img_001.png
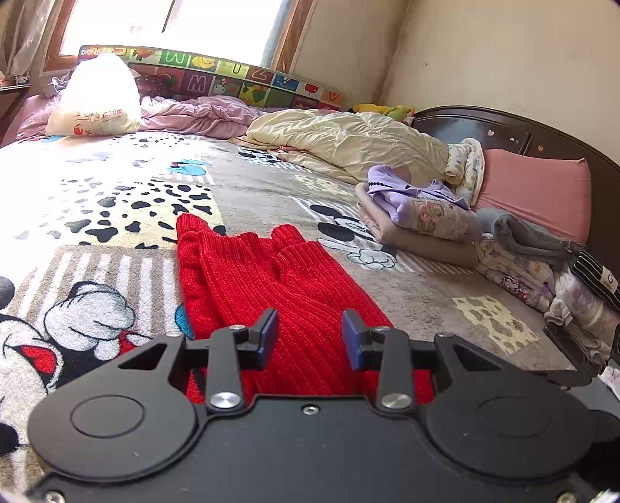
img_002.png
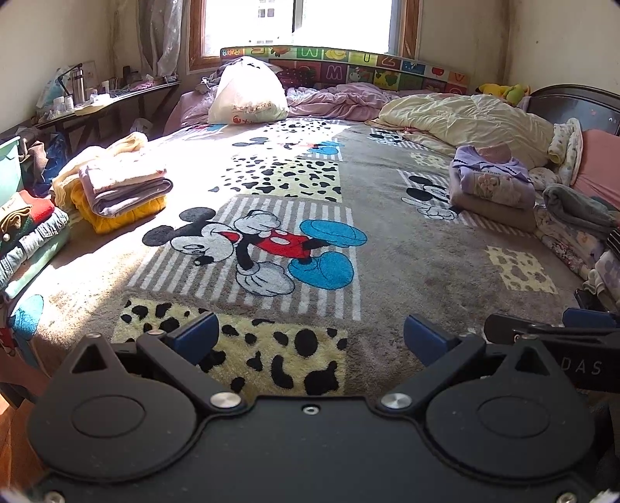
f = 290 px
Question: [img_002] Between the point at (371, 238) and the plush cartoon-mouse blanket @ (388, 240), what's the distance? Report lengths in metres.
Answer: 0.031 m

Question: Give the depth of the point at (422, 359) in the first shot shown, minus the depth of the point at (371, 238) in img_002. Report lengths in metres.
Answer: -0.422 m

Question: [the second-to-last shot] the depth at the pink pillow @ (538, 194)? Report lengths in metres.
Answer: 0.825 m

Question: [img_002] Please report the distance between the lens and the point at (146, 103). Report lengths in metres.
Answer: 1.777 m

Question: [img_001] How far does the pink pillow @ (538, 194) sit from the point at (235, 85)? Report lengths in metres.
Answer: 1.630 m

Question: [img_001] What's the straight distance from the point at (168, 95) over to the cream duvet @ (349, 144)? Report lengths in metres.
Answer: 1.108 m

